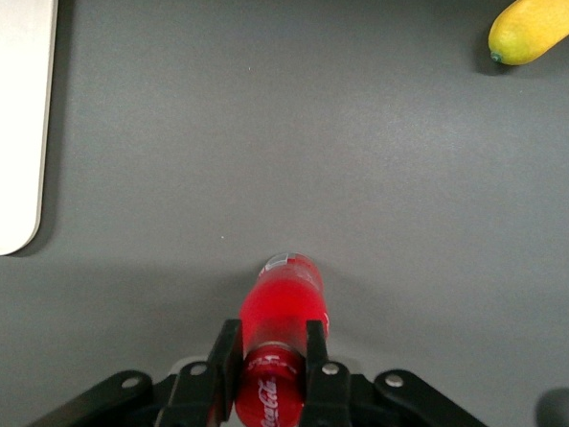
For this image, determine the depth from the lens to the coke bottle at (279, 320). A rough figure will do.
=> 0.16 m.
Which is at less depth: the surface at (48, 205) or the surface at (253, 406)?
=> The surface at (253, 406).
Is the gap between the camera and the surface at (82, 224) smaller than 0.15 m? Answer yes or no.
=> No.
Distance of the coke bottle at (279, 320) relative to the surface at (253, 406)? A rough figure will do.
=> 0.04 m.
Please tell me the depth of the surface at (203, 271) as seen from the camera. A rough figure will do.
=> 0.32 m.
